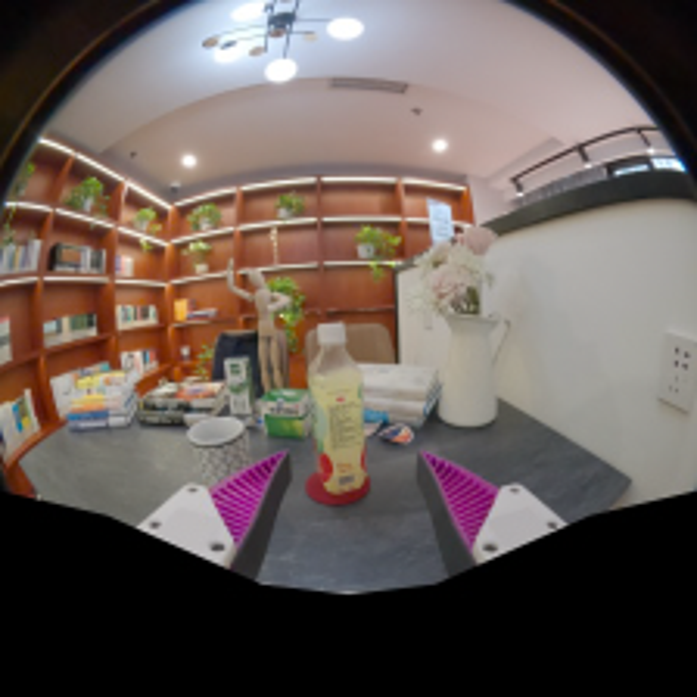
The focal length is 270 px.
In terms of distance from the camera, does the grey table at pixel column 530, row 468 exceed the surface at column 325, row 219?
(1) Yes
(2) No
(2) No
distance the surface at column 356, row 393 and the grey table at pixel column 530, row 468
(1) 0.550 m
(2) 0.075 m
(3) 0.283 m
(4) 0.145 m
(3) 0.283 m
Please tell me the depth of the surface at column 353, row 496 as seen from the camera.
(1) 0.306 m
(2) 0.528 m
(1) 0.306 m
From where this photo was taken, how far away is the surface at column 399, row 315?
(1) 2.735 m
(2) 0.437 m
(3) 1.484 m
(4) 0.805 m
(3) 1.484 m
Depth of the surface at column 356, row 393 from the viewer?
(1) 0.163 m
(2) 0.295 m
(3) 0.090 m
(2) 0.295 m
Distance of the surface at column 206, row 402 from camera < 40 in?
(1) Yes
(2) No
(1) Yes
